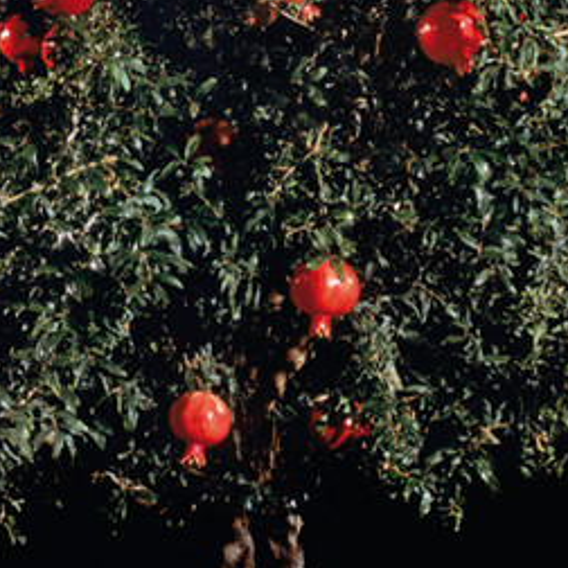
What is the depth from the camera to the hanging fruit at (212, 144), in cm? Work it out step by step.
Edge pixels: (215, 117), (215, 171)
Real size across the line of sight ≈ 16.0 cm
Size in the image = 171 − 117 = 54 px
Focal length ≈ 1440 px
Depth = focal length × real size / size in the image = 1440 × 16.0 / 54 = 426.7 cm
